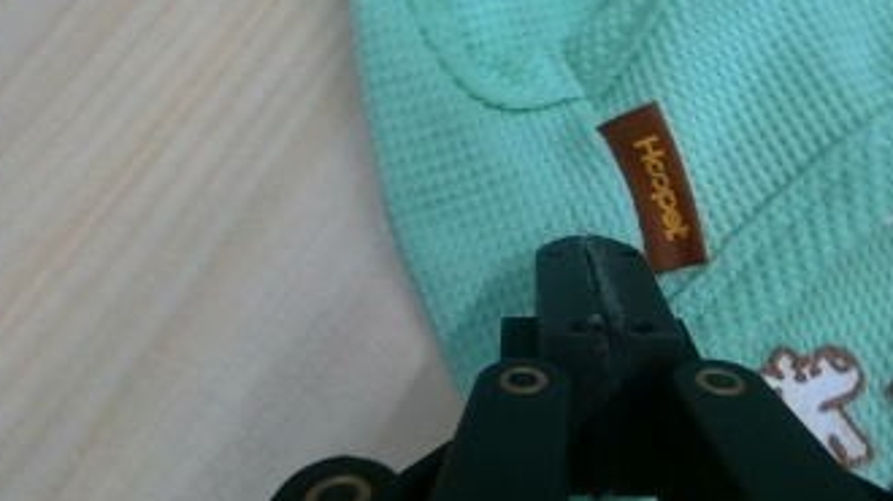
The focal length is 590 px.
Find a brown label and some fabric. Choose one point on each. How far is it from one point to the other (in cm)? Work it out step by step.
Brown label: at (653, 180), depth: about 10.1 cm
Fabric: at (796, 128), depth: about 9.9 cm
Difference across the image: about 2.6 cm
Depth difference = 10.1 - 9.9 = 0.2 cm
Straight-line distance = sqrt(difference across the image^2 + depth difference^2) = sqrt(2.6^2 + 0.2^2) = 2.6 cm
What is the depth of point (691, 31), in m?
0.106
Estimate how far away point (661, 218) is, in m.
0.100
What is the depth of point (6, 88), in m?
0.127
